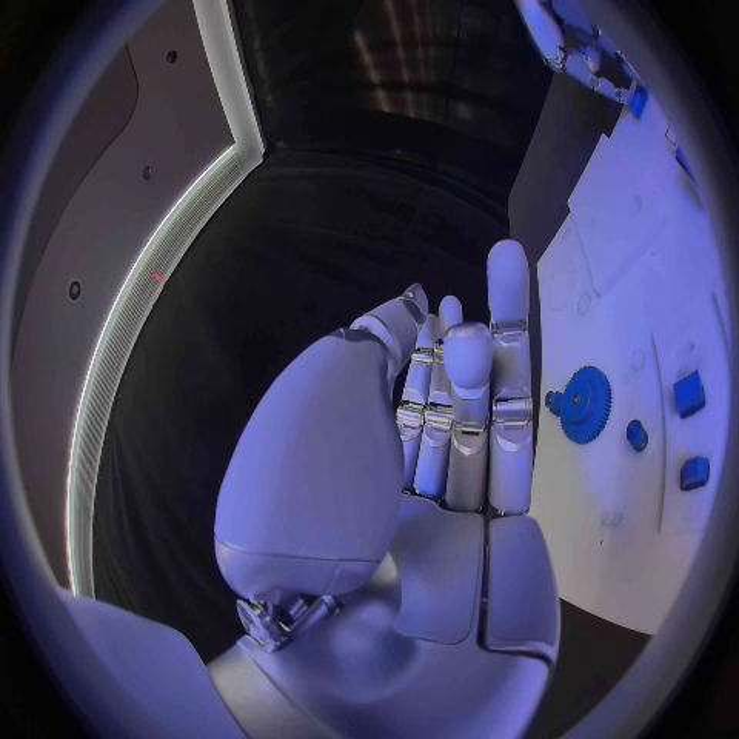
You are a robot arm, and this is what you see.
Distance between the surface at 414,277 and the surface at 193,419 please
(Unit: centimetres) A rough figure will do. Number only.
89

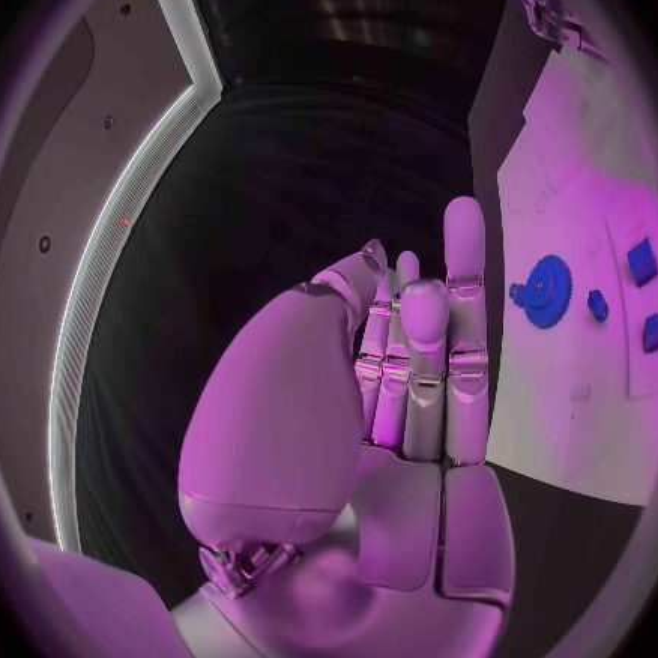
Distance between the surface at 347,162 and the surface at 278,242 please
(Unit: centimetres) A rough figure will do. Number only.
37

